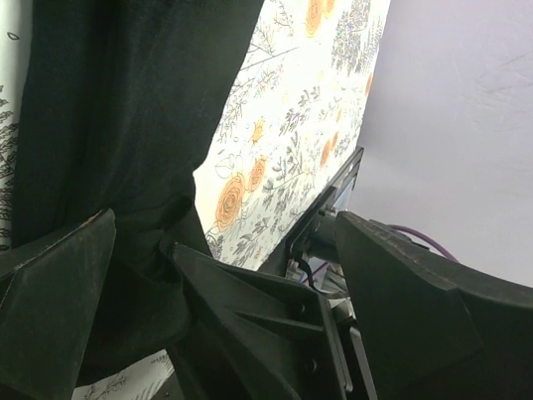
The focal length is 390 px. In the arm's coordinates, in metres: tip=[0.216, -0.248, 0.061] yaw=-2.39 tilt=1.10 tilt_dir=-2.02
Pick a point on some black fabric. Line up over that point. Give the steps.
Black fabric: at (145, 22)
Going straight down, the gripper lands at: (150, 194)
Gap right in the picture ~ 0.005 m
Gap up in the picture ~ 0.068 m
Picture right, in the arm's axes = (cos(yaw), sin(yaw)) = (cos(-2.39), sin(-2.39)) = (-0.731, -0.683)
Picture up, in the arm's axes = (-sin(yaw), cos(yaw)) = (0.683, -0.731)
Move = gap right * picture right + gap up * picture up = 0.005 * (-0.731, -0.683) + 0.068 * (0.683, -0.731) = (0.043, -0.053) m
Goal = tip + move = (0.216, -0.248) + (0.043, -0.053) = (0.259, -0.301) m
Length of the move = sqrt(0.043**2 + (-0.053)**2) = 0.068 m
Lined up already (within 0.02 m)? 0.068 >= 0.02, so no
